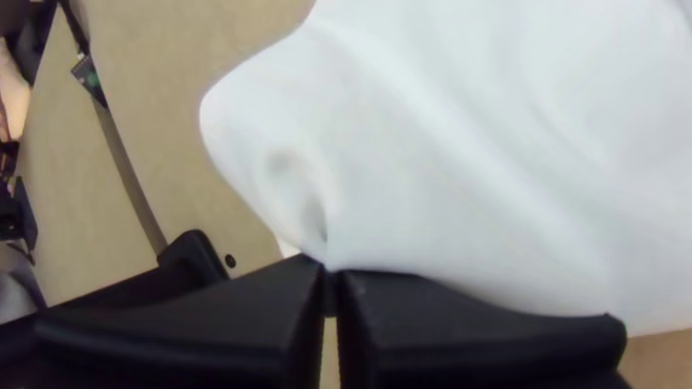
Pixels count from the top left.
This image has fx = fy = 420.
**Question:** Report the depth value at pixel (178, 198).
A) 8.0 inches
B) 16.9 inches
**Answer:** A)

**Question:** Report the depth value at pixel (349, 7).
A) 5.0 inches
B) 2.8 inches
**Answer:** A)

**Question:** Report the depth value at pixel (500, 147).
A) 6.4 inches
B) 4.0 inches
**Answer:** B)

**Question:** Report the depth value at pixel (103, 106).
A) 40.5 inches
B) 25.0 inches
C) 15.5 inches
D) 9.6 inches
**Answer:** D)

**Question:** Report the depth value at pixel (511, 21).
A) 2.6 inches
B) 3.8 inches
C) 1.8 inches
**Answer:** B)

